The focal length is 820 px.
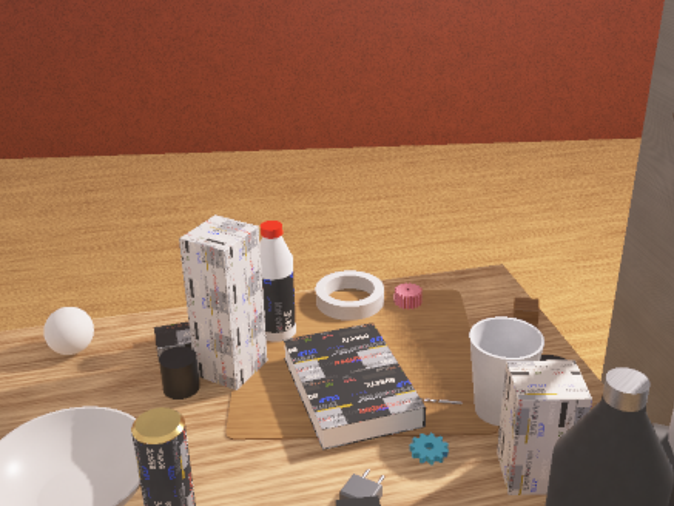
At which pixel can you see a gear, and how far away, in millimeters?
(407,295), 1232 millimeters

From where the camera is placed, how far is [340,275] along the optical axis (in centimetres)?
128.3

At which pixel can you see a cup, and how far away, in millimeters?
[492,367], 960 millimeters

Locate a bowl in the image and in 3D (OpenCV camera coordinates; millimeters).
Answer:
(60,471), at (-318, 251, 949)

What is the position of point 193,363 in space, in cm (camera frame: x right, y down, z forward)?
(-18.4, 14.1, 105.4)

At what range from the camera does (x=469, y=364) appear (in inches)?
43.99

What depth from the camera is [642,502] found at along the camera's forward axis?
1.937 feet

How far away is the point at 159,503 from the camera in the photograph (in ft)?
2.764

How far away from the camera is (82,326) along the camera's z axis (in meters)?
1.127

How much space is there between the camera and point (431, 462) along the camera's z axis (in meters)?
0.953

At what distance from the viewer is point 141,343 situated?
1176 millimetres

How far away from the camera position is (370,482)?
90.7 cm

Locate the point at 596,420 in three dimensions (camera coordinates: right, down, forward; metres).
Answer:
(0.189, 0.122, 0.603)

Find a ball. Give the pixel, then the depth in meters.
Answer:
[68,330], 1.115 meters
